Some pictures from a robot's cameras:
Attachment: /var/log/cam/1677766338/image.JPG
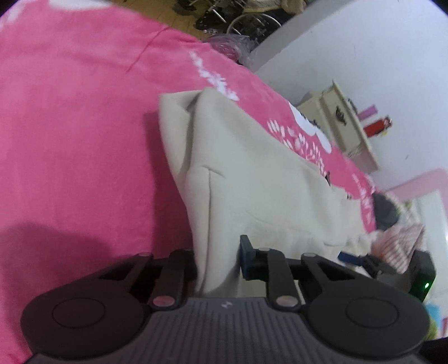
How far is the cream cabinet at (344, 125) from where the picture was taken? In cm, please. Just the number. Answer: 106.9
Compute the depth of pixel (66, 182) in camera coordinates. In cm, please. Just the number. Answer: 10.7
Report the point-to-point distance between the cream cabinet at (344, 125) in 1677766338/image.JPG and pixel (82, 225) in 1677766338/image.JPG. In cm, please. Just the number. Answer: 131.9
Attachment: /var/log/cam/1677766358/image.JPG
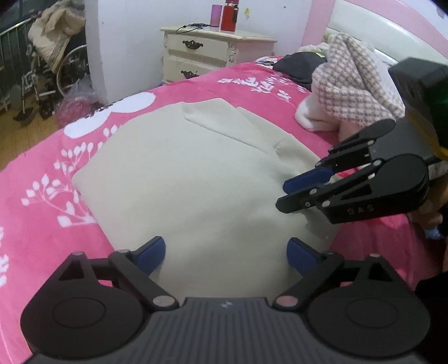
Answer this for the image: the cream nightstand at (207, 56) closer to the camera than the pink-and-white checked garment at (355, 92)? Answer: No.
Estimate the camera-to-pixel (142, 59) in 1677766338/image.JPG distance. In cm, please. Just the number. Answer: 18.0
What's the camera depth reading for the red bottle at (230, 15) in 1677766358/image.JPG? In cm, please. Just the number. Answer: 79.7
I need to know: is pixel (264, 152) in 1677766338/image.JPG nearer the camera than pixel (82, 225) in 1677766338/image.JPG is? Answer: No.
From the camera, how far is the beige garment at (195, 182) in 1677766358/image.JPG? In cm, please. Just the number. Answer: 18.9
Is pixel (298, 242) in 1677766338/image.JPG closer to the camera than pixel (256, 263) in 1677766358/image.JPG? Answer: No.
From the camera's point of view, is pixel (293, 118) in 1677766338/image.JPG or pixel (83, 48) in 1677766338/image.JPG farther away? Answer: pixel (293, 118) in 1677766338/image.JPG
